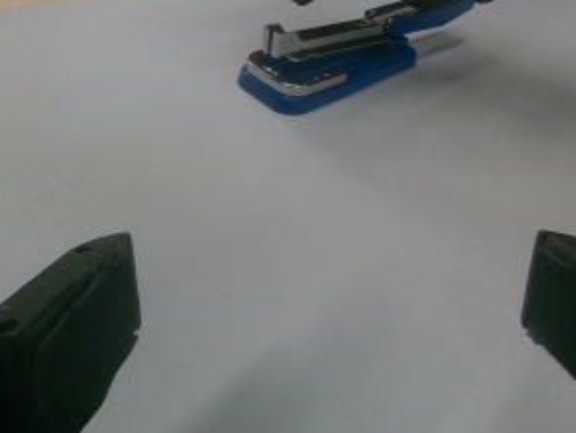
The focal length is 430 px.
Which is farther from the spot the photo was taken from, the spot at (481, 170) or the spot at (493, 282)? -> the spot at (481, 170)
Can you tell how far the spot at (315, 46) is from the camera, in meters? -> 0.27 m
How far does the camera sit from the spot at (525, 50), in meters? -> 0.37 m
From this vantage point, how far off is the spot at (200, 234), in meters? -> 0.19 m
